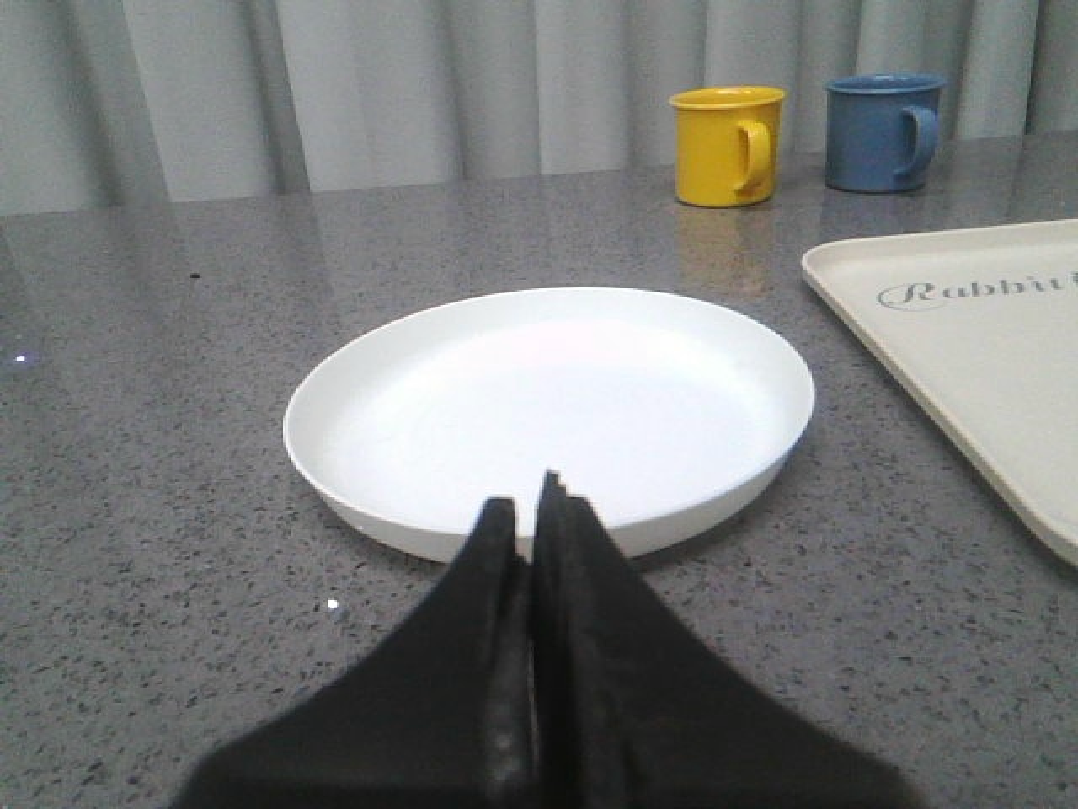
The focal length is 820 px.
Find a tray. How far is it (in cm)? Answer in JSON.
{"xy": [667, 405], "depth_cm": 31.0}
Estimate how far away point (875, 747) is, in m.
0.17
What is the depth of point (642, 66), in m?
0.68
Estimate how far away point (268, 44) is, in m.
0.68
